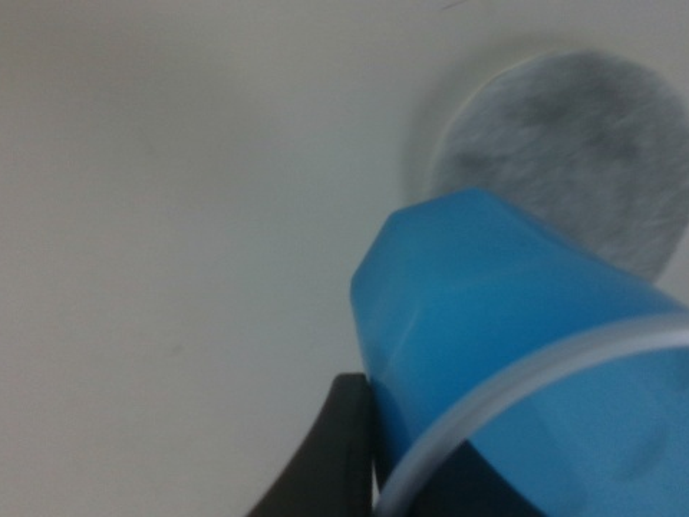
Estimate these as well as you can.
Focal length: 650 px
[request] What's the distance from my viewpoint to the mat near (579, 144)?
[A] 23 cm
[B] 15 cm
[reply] [A] 23 cm
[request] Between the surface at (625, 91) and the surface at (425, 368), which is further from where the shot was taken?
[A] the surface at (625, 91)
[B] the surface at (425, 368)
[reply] [A] the surface at (625, 91)
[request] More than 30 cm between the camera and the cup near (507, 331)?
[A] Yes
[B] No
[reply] [B] No
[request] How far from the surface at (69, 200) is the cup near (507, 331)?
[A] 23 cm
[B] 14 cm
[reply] [B] 14 cm
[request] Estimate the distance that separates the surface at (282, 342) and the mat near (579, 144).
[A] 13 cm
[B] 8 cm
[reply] [A] 13 cm
